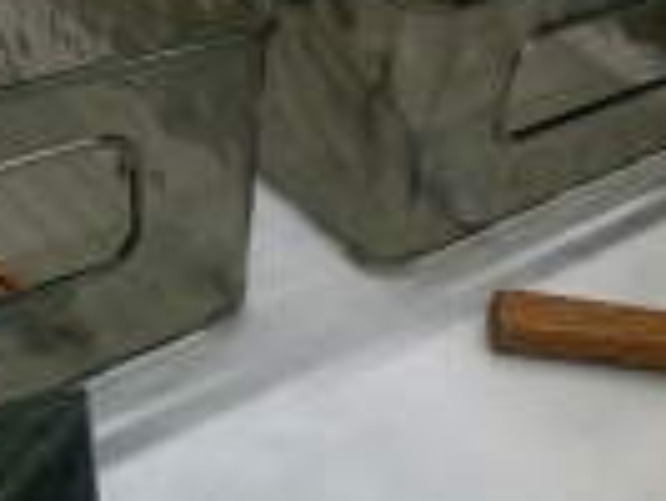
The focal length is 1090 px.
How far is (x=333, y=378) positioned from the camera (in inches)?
10.08

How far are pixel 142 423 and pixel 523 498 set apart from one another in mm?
85

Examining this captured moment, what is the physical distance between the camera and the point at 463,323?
27.7 cm

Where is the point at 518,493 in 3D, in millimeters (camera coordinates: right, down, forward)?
(41, 53, 232)

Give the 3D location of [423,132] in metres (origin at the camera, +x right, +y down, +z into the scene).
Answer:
(0.022, -0.028, 0.263)

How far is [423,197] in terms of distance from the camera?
0.909 ft

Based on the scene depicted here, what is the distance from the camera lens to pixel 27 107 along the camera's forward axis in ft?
0.640

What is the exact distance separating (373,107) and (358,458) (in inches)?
3.29

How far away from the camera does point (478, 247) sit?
0.303m

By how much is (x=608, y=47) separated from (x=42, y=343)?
0.764 feet

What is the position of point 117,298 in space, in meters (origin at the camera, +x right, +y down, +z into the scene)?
(-0.045, 0.011, 0.236)

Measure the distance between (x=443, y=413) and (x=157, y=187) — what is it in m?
0.082

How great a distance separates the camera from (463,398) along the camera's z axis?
25.4 cm

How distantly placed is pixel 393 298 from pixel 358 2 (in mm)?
74

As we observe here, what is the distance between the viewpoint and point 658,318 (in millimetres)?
268

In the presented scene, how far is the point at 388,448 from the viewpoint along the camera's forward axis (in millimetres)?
239

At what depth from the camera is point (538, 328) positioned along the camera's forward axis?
264 mm

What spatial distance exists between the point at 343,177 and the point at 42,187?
8.0 cm
